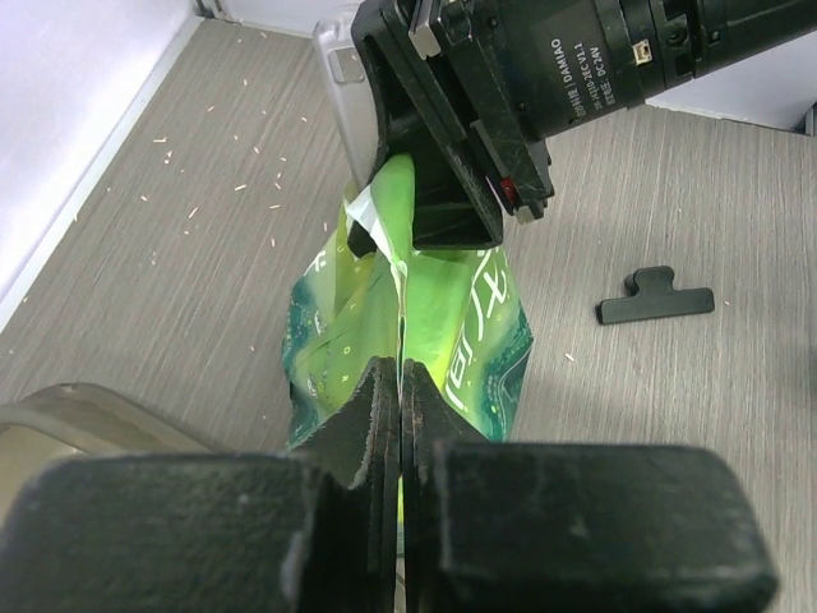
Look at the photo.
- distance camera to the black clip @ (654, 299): 0.432 m
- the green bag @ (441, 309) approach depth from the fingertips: 0.056 m
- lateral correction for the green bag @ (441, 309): right
